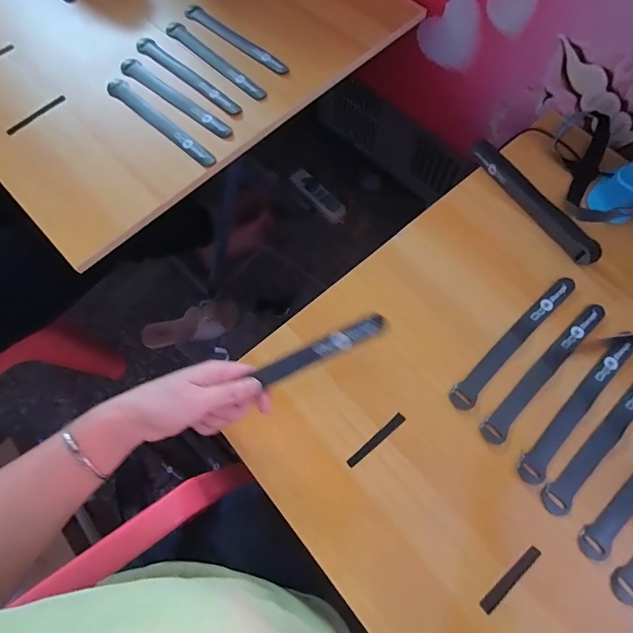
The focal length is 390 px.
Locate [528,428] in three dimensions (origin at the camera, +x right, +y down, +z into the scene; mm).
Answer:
(212, 112, 386)

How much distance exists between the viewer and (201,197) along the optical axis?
692mm

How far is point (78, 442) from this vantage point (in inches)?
12.19

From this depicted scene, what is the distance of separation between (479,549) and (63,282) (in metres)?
0.683

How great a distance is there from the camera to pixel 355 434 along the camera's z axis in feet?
1.276

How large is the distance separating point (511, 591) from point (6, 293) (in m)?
0.743

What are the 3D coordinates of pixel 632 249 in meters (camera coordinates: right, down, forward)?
(0.381, -0.081, 0.466)

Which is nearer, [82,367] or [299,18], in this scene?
[299,18]

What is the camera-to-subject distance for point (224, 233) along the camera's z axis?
0.886 meters

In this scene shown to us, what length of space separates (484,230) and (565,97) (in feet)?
0.888

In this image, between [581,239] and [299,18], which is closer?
[581,239]

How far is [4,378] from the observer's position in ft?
3.209

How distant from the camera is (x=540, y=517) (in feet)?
1.184

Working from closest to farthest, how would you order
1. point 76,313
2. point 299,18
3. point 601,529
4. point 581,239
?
point 601,529 → point 581,239 → point 299,18 → point 76,313

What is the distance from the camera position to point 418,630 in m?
0.341

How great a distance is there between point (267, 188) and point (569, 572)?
86.8 centimetres

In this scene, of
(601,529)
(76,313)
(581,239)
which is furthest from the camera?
(76,313)

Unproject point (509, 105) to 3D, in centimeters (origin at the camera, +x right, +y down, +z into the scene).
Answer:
(30.8, -33.6, 61.5)

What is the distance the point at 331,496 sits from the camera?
0.371 meters

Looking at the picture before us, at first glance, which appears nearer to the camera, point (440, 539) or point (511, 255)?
point (440, 539)

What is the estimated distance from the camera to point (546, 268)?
45.1cm

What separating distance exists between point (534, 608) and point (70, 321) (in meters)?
0.918

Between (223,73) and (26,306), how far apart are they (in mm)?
466
